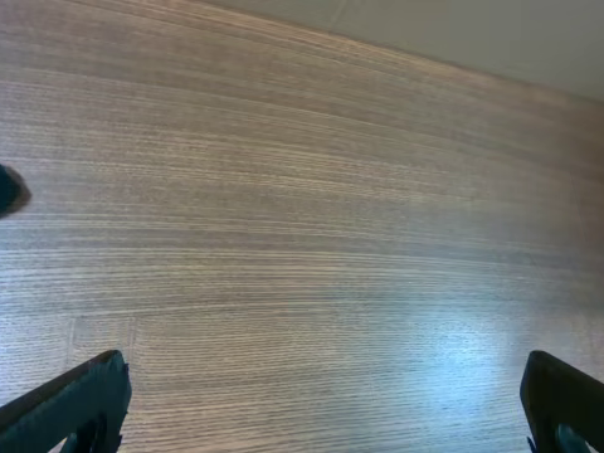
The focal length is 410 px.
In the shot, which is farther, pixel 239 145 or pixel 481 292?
pixel 481 292

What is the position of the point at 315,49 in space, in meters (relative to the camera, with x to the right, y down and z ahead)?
(0.014, -0.177, 0.408)

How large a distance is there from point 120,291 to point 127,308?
1.3 cm

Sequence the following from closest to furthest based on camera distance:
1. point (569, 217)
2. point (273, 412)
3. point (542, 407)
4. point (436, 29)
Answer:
point (542, 407), point (273, 412), point (436, 29), point (569, 217)

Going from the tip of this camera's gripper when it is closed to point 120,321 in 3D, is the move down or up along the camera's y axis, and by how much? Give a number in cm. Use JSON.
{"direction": "down", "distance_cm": 3.1}

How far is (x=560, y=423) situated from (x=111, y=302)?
27.9cm

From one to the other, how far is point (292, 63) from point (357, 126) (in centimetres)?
8.7

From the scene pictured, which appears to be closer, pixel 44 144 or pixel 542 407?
pixel 542 407

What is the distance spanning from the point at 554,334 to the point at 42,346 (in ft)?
1.45

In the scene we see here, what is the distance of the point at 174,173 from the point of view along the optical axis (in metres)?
0.33

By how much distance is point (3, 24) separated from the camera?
12.65 inches

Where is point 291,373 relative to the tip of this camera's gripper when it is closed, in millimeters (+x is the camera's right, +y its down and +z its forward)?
(-13, 77, 215)

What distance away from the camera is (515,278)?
1.321 feet

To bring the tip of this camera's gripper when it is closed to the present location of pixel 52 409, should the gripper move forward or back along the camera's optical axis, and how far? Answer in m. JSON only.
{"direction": "back", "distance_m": 0.022}

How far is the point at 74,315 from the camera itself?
27.9 centimetres

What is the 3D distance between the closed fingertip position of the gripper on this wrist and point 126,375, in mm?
46

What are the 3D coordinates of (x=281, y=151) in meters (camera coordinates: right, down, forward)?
(-0.018, -0.066, 0.362)

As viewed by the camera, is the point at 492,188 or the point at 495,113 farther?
the point at 495,113

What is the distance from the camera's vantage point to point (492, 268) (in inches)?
15.66

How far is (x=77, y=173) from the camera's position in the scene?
306mm

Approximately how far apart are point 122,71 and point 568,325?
1.595 ft

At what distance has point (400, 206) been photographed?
15.13 inches

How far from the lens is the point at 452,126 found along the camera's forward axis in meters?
0.44

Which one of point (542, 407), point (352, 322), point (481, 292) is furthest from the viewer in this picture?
point (481, 292)

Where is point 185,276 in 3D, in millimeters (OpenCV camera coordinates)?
(-85, 37, 308)

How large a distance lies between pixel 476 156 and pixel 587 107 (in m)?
0.23

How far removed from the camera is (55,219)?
0.962 ft
